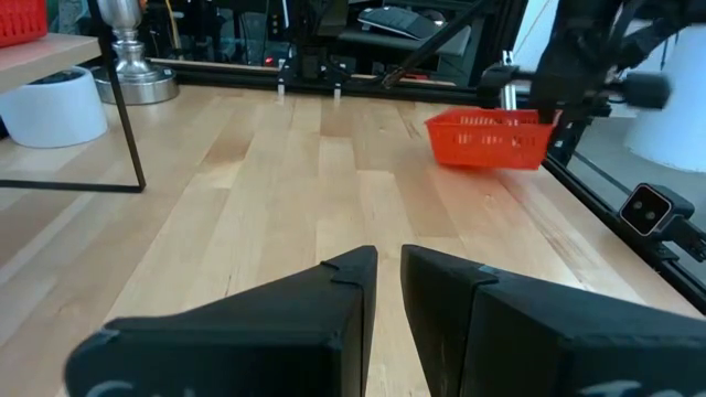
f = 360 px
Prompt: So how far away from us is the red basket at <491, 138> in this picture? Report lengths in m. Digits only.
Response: 0.440

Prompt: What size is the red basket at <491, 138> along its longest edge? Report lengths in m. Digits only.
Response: 0.139

